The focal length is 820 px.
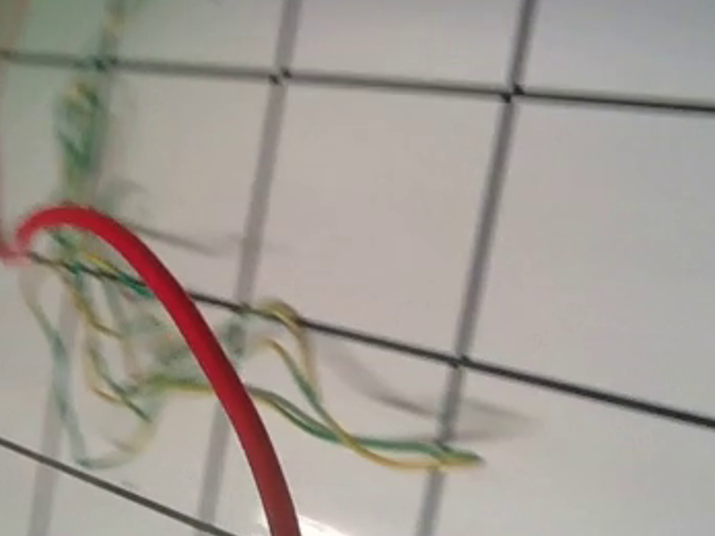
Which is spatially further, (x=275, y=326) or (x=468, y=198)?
(x=275, y=326)

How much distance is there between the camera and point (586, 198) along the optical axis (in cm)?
29.2

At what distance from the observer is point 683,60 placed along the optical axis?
28.1cm

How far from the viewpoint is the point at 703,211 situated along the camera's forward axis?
0.908 ft

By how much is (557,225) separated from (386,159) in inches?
2.81

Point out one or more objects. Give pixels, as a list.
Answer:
- red cable (217,376)

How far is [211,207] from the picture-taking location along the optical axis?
0.360 m

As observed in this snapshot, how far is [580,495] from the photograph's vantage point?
0.288 metres

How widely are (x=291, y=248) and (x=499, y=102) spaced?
101 mm

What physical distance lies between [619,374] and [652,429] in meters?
0.021

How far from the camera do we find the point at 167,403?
0.366 meters

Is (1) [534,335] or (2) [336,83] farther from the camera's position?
(2) [336,83]

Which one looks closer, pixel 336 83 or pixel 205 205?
pixel 336 83

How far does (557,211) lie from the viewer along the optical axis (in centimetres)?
29.6

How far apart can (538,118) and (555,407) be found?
10.3 cm

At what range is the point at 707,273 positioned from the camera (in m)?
0.275

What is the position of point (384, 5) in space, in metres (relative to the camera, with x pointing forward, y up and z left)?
(0.328, 0.103, -0.010)

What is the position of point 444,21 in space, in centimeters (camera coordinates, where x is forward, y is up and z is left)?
(31.7, 9.3, -3.2)
